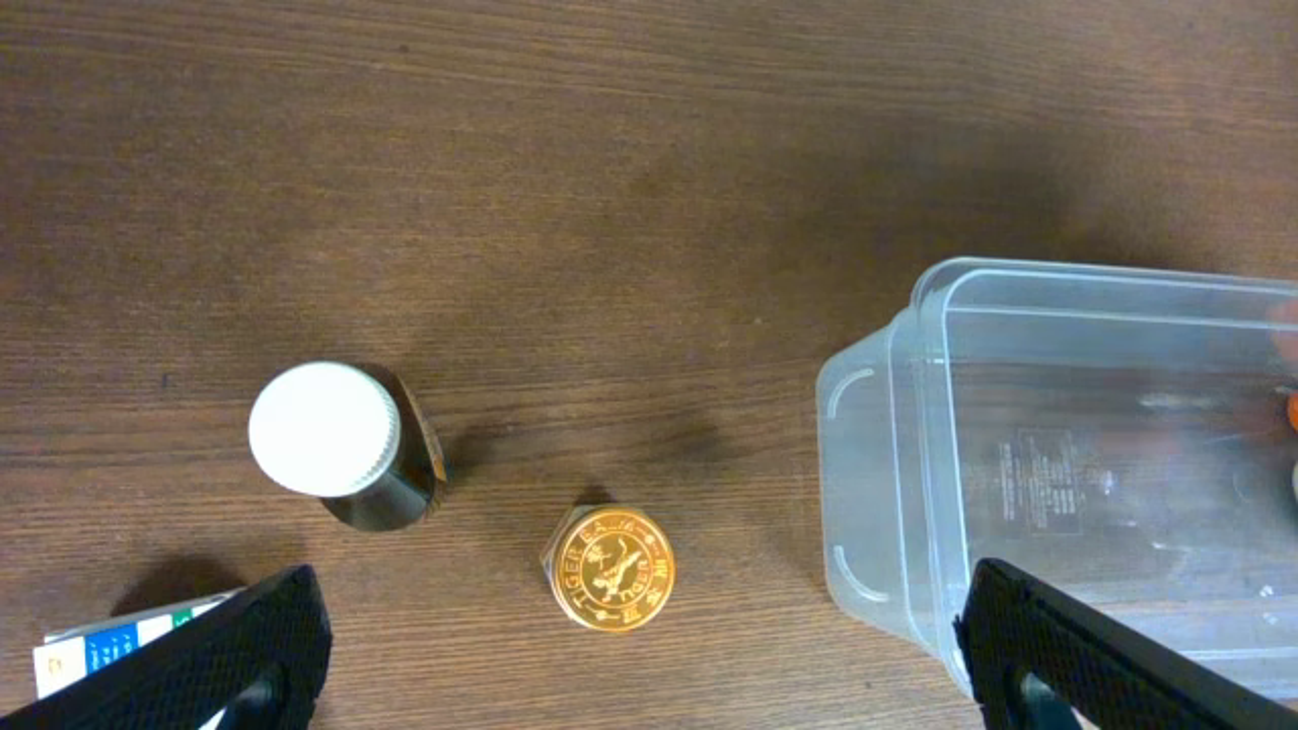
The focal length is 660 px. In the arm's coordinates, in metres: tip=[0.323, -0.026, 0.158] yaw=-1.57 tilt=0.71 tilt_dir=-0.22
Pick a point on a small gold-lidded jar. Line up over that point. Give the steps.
Small gold-lidded jar: at (605, 558)
Spot straight below the gripper: (575, 558)
Offset right in the image ≈ 0.009 m
Offset up in the image ≈ 0.000 m
Image right, in the arm's axes = (cos(yaw), sin(yaw)) = (cos(-1.57), sin(-1.57)) = (0.001, -1.000)
Image up, in the arm's axes = (-sin(yaw), cos(yaw)) = (1.000, 0.001)
Move = offset right × image right + offset up × image up = 0.009 × (0.001, -1.000) + 0.000 × (1.000, 0.001) = (0.000, -0.009) m
Target = tip + move = (0.323, -0.026) + (0.000, -0.009) = (0.323, -0.035) m
Distance to move = √(0.000² + (-0.009)²) = 0.009 m
Lined up before moving (within 0.02 m)? 0.009 < 0.02, so yes
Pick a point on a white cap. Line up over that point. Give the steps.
White cap: at (321, 422)
Spot straight below the gripper: (575, 558)
Offset right in the image ≈ -0.063 m
Offset up in the image ≈ 0.031 m
Image right, in the arm's axes = (cos(yaw), sin(yaw)) = (cos(-1.57), sin(-1.57)) = (0.001, -1.000)
Image up, in the arm's axes = (-sin(yaw), cos(yaw)) = (1.000, 0.001)
Move = offset right × image right + offset up × image up = -0.063 × (0.001, -1.000) + 0.031 × (1.000, 0.001) = (0.031, 0.063) m
Target = tip + move = (0.323, -0.026) + (0.031, 0.063) = (0.354, 0.037) m
Distance to move = √(0.031² + 0.063²) = 0.070 m
Lined up before moving (within 0.02 m)? 0.070 ≥ 0.02, so no
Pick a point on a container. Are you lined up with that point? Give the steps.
Container: at (1057, 434)
Spot straight below the gripper: (575, 558)
Offset right in the image ≈ 0.233 m
Offset up in the image ≈ 0.055 m
Image right, in the arm's axes = (cos(yaw), sin(yaw)) = (cos(-1.57), sin(-1.57)) = (0.001, -1.000)
Image up, in the arm's axes = (-sin(yaw), cos(yaw)) = (1.000, 0.001)
Move = offset right × image right + offset up × image up = 0.233 × (0.001, -1.000) + 0.055 × (1.000, 0.001) = (0.055, -0.233) m
Target = tip + move = (0.323, -0.026) + (0.055, -0.233) = (0.378, -0.259) m
Distance to move = √(0.055² + (-0.233)²) = 0.239 m
Lined up (within 0.02 m)? 0.239 ≥ 0.02, so no
